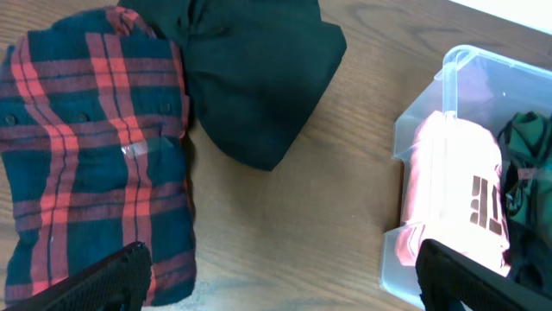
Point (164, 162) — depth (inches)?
11.4 inches.
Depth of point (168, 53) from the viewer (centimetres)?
29.7 centimetres.
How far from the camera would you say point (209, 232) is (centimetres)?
32.1 centimetres.
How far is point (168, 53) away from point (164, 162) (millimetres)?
117 millimetres.
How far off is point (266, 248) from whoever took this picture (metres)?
0.326 metres.
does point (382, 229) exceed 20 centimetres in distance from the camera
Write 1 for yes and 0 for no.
1
